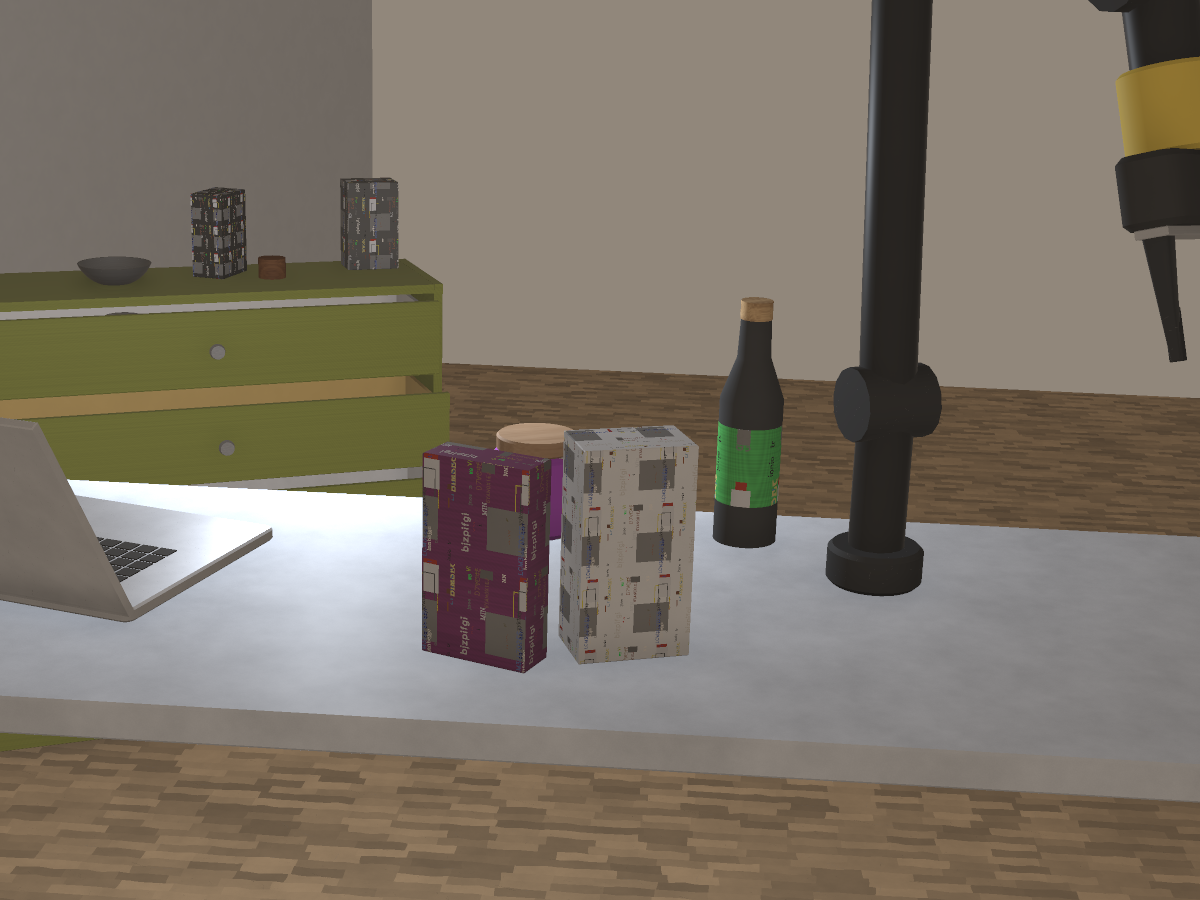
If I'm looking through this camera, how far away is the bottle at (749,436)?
1.69 metres
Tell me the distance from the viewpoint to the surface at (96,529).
1.67 metres
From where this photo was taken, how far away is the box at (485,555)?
1.41 metres
